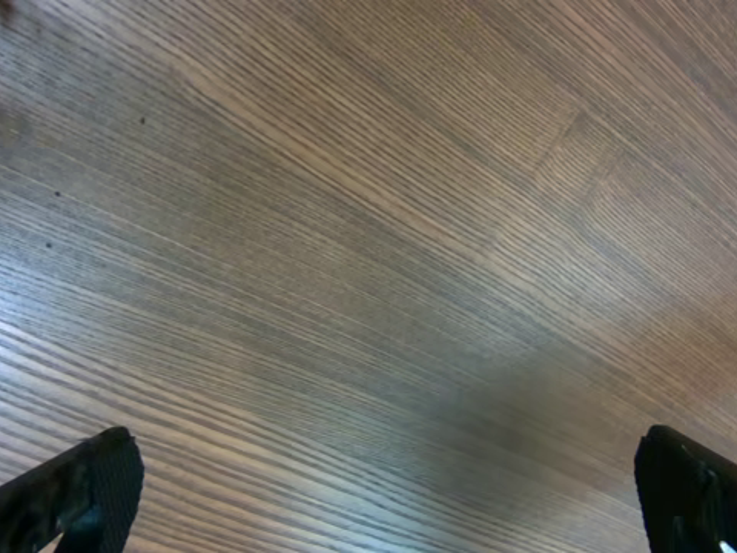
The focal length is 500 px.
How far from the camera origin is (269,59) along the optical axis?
206mm

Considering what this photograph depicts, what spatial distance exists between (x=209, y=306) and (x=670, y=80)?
0.258 m

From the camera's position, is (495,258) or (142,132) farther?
(495,258)

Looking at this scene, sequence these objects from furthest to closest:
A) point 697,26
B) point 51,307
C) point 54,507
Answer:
point 697,26 > point 51,307 > point 54,507

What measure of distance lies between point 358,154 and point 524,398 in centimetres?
17.6

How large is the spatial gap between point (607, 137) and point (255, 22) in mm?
179

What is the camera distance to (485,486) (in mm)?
310

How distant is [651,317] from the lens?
0.980ft

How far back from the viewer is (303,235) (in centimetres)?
23.3

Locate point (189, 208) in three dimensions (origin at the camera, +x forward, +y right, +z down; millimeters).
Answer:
(217, -76, -29)

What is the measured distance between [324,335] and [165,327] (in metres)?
0.074

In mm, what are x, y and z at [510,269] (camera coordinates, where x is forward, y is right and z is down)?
(264, 76, -4)

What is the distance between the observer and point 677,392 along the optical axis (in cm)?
32.5

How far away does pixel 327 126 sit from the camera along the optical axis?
0.219m

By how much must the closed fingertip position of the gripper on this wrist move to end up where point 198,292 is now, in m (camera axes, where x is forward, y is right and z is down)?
(0.135, -0.080, -0.027)

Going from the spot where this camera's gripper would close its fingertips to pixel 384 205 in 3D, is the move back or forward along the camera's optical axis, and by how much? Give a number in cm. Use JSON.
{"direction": "forward", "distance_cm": 14.2}

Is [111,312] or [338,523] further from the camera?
[338,523]

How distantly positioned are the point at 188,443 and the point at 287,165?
14.7 centimetres

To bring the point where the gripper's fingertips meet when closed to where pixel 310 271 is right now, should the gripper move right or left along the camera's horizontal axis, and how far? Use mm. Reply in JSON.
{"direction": "left", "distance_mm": 30}

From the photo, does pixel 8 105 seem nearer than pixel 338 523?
Yes

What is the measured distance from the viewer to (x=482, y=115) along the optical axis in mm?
234

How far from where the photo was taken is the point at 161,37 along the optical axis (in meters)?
0.195

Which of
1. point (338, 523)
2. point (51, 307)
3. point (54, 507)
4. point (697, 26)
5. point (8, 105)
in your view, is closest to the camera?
point (54, 507)

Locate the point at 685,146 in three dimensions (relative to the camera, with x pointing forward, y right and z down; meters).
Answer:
(0.265, 0.175, -0.072)

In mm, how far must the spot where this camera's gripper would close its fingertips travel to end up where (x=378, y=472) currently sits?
207

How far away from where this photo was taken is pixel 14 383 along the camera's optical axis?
0.735 feet

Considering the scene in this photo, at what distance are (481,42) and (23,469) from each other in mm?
289
